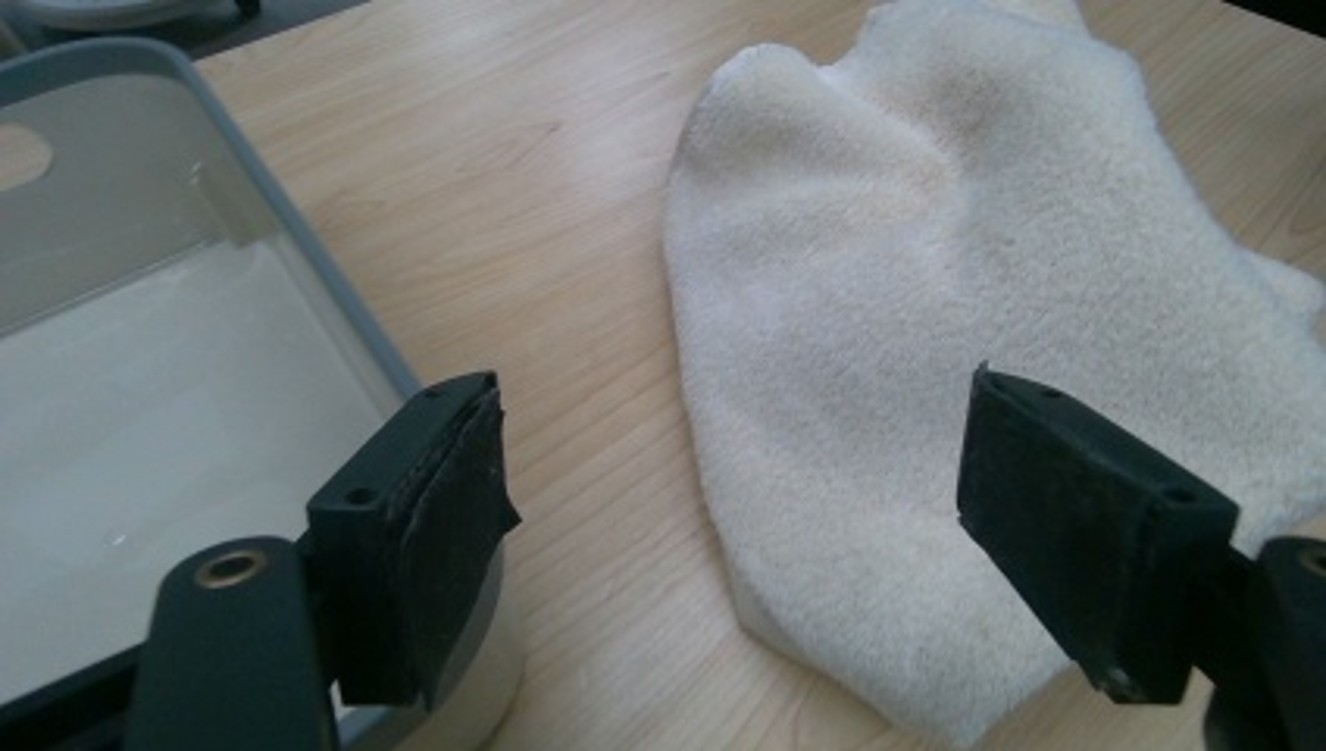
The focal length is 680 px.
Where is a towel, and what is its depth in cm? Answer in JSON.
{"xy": [936, 214], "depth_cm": 20.0}
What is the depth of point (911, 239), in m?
0.196
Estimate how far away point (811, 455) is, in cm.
19.7
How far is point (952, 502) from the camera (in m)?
0.177
